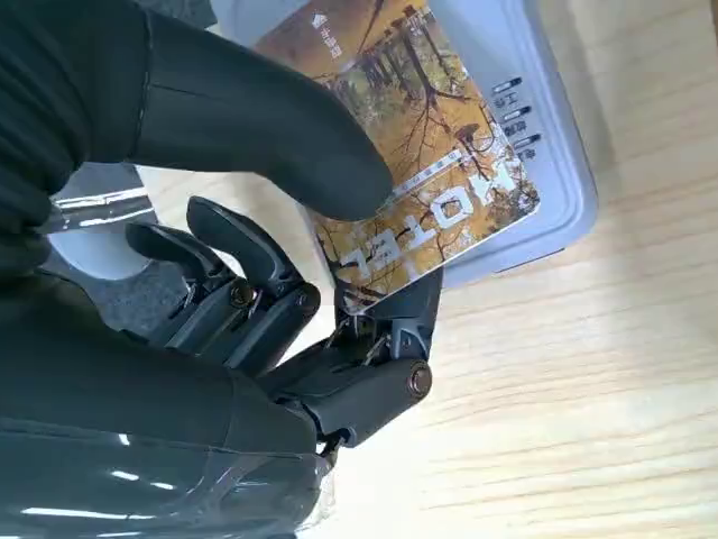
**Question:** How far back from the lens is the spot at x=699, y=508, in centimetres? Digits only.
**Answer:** 17.9

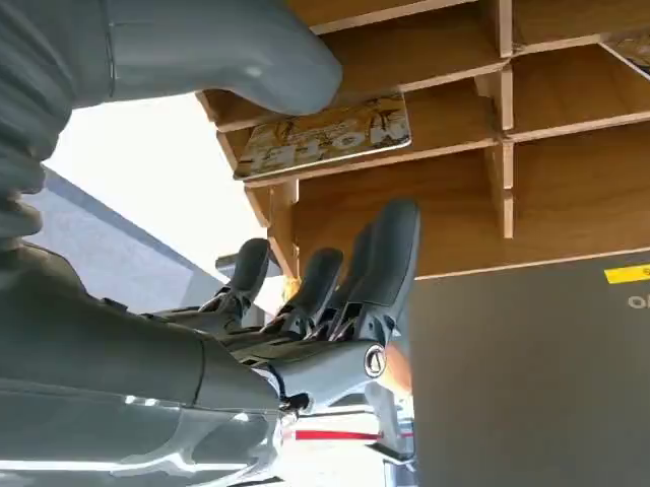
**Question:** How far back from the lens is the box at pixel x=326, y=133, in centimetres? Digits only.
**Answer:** 14.1

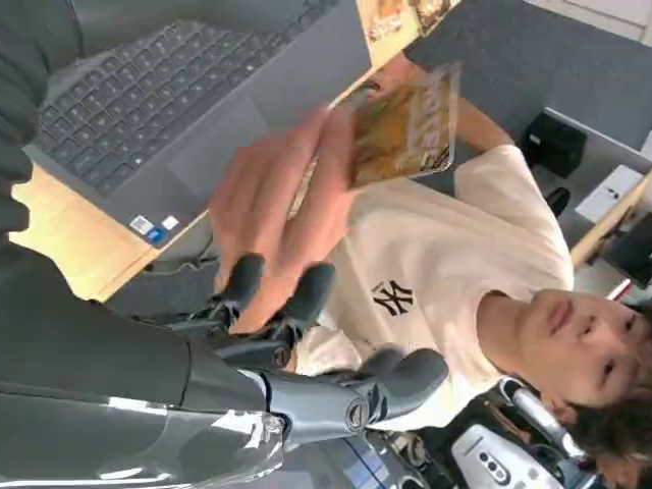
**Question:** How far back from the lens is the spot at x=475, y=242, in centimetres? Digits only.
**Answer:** 67.0

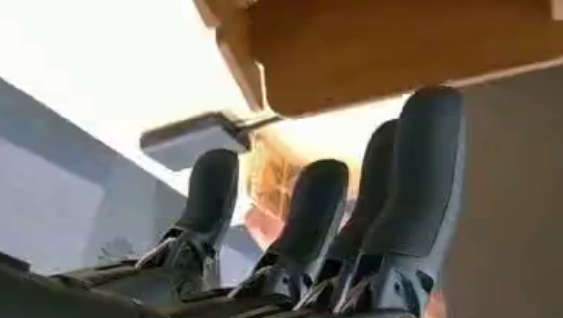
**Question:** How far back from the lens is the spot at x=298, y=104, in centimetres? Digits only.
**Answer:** 23.4

